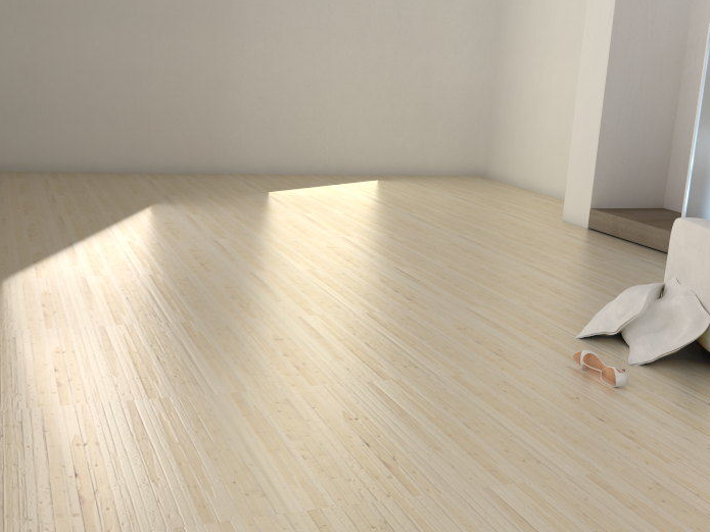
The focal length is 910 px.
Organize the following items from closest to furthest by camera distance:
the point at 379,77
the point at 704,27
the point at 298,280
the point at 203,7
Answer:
the point at 298,280 < the point at 704,27 < the point at 203,7 < the point at 379,77

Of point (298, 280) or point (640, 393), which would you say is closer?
point (640, 393)

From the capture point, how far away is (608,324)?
4191 mm

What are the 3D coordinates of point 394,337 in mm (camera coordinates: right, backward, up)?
(177, -4043, -319)

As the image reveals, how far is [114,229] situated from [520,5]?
5.23m

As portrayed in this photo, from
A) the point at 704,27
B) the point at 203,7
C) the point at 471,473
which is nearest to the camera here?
the point at 471,473

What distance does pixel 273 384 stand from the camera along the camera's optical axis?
3.38 meters

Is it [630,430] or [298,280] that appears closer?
[630,430]

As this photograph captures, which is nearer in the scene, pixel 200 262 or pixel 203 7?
pixel 200 262

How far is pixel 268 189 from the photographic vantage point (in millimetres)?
8199

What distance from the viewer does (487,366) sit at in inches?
147

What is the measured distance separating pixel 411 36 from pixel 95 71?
127 inches

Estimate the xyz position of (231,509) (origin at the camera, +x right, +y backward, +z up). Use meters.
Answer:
(-0.33, -2.44, -0.66)

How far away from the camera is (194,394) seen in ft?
10.6

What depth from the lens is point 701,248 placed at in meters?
3.95

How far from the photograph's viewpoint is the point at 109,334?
12.6 feet

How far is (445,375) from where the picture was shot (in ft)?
11.8

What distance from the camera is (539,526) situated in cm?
245

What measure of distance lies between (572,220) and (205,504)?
543cm

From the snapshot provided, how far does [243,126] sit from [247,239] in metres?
3.33

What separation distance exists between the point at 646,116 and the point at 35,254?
15.3ft

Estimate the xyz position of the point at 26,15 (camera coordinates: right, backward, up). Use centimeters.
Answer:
(-294, -808, 224)

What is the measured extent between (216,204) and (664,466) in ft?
16.2
